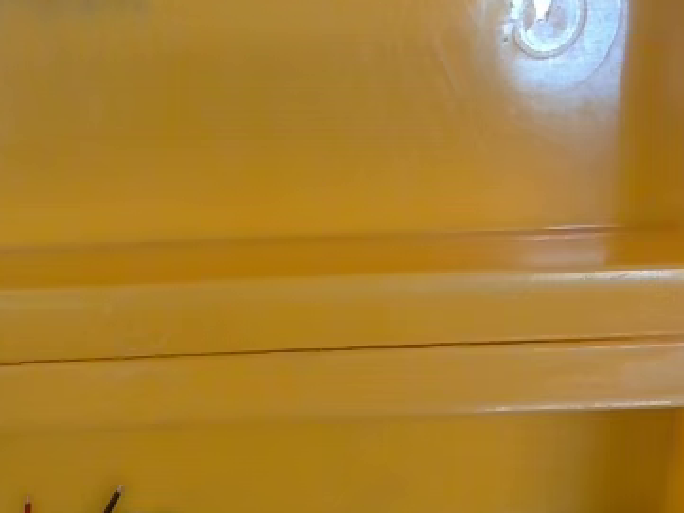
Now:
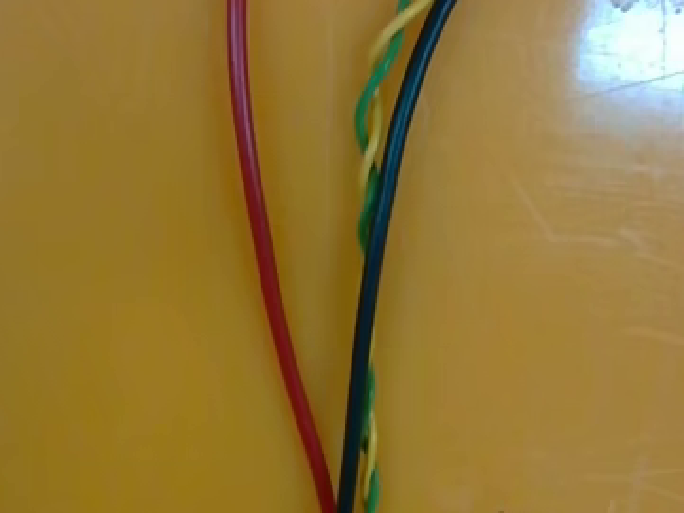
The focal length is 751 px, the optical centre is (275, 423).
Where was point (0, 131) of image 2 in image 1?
out of view
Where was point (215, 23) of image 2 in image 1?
out of view
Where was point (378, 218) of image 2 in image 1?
out of view
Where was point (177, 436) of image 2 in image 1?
out of view
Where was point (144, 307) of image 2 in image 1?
out of view
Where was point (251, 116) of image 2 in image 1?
out of view
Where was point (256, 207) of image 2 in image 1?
out of view
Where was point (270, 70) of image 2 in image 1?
out of view
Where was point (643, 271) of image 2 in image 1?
out of view
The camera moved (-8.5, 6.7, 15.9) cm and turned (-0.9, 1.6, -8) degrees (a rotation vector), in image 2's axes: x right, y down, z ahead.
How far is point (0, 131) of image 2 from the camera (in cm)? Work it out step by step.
In image 1: out of view, so can't triangulate
Depth by eye ≈ 7.6 cm
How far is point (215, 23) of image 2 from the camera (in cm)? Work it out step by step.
In image 1: out of view, so can't triangulate
Depth by eye ≈ 7.4 cm
